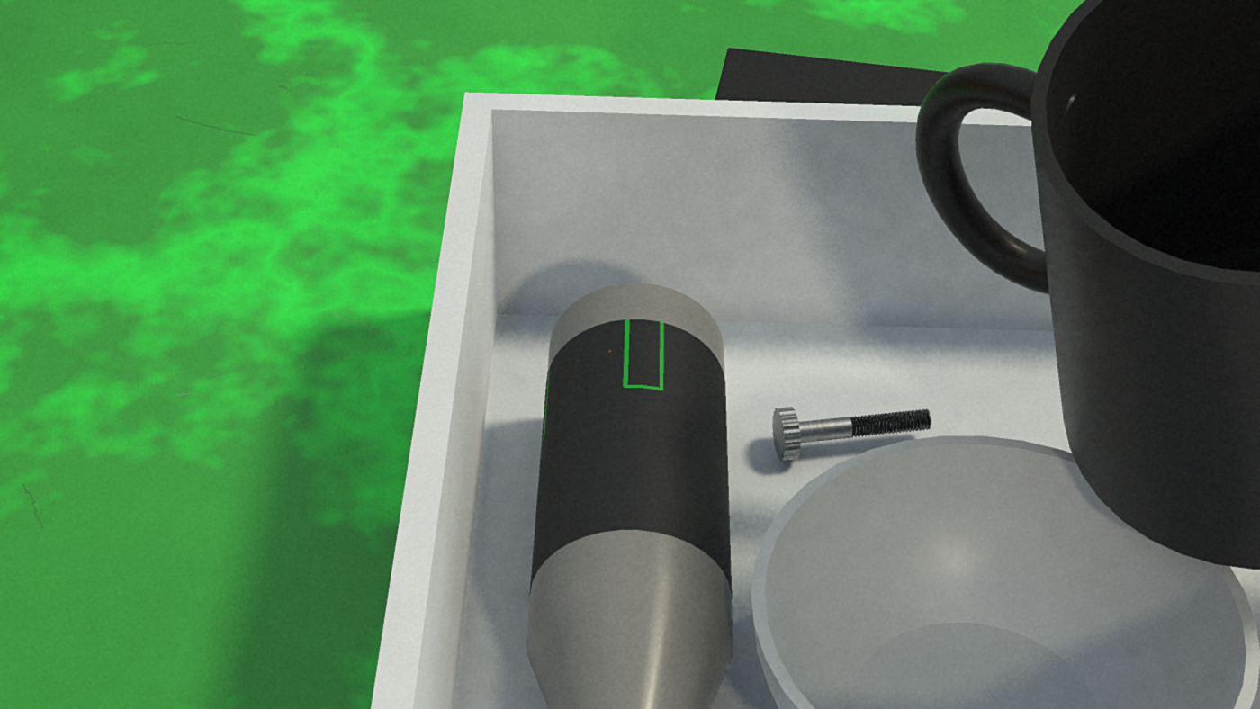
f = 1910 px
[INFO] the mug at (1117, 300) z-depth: 37.4 cm
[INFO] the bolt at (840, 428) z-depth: 51.8 cm
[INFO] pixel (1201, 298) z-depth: 35.6 cm
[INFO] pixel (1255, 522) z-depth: 41.6 cm
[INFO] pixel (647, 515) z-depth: 43.8 cm
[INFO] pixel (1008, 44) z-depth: 69.4 cm
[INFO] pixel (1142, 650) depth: 45.3 cm
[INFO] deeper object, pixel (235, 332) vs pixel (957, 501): pixel (235, 332)
